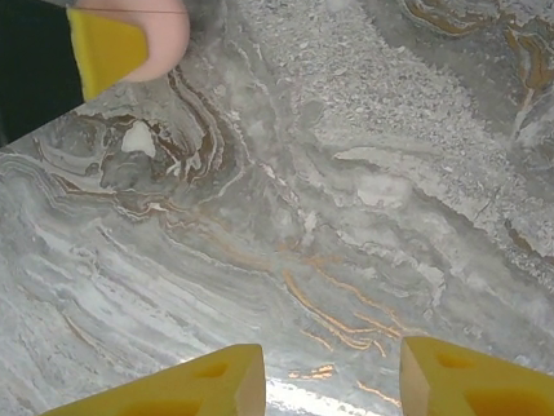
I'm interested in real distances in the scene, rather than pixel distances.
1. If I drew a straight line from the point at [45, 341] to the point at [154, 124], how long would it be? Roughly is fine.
Roughly 0.14 m in a straight line.
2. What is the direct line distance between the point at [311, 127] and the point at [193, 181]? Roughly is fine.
Roughly 0.07 m in a straight line.
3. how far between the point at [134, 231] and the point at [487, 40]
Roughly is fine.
Close to 0.20 m.
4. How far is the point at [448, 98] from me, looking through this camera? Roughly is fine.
Roughly 0.21 m from the viewpoint.
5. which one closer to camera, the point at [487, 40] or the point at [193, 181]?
The point at [487, 40], it seems.
